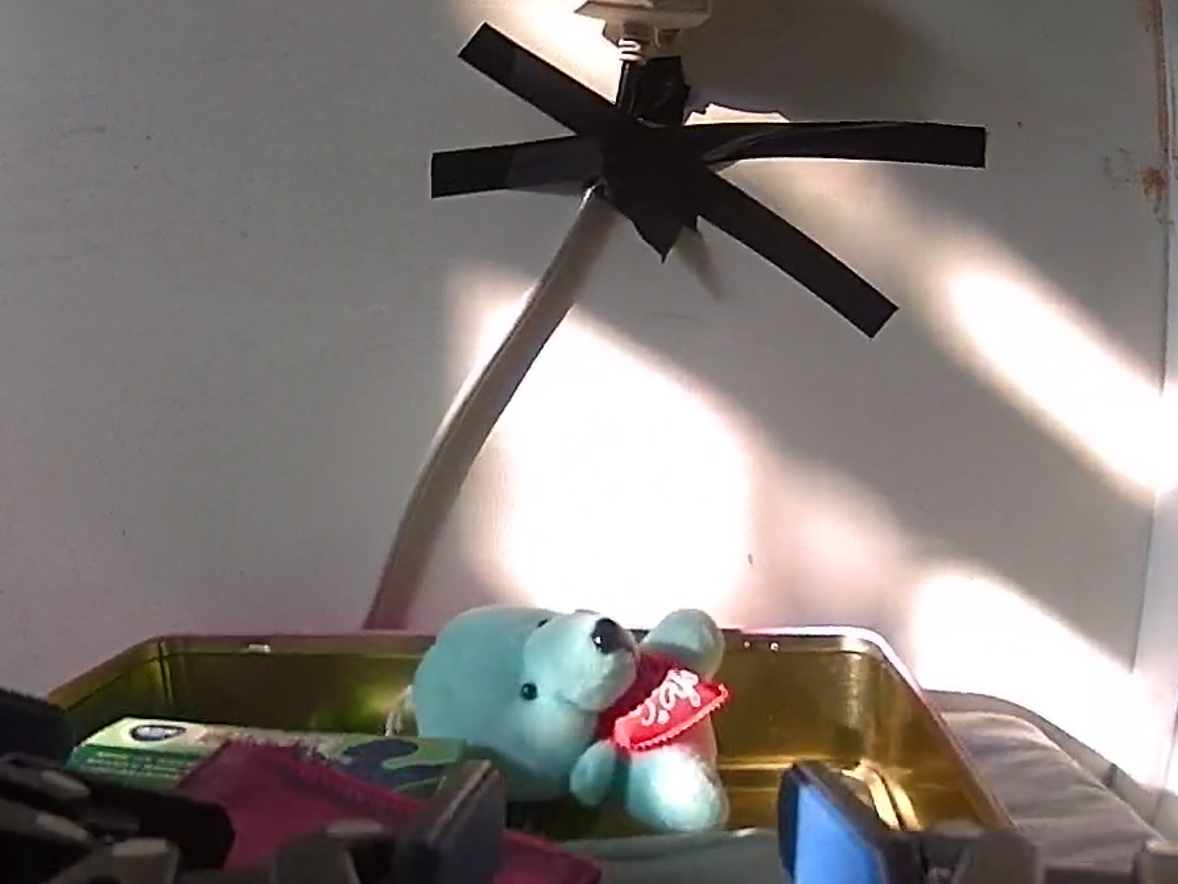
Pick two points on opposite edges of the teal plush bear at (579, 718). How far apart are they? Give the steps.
Physical span: about 10.0 cm
Opposite edges: (413, 715), (708, 721)
Span in pixels = sqrt((708 - 413)^2 + (721 - 715)^2) = 295 px
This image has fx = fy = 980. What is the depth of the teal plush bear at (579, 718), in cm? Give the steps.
Distance = focal length * physical span / span in pixels = 980 * 10.0 / 295 = 33.2 cm
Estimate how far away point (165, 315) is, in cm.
36.5
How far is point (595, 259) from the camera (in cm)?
38.4
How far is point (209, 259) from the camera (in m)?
0.36
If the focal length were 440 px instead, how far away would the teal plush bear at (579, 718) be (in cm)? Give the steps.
Distance = focal length * physical span / span in pixels = 440 * 10.0 / 295 = 14.9 cm
